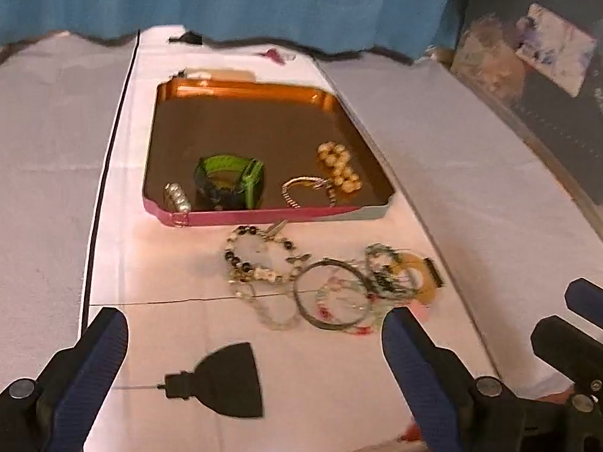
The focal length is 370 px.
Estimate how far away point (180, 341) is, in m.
0.245
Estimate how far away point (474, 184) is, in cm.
42.4
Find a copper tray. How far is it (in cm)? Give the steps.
Location: (275, 123)
Edge pixels: (149, 151), (371, 151)
Size in the image = 371 − 149 = 222 px
Physical size ≈ 25.6 cm
Distance = focal length × physical size / size in the image = 370 × 25.6 / 222 = 42.7 cm
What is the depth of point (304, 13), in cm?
57.8
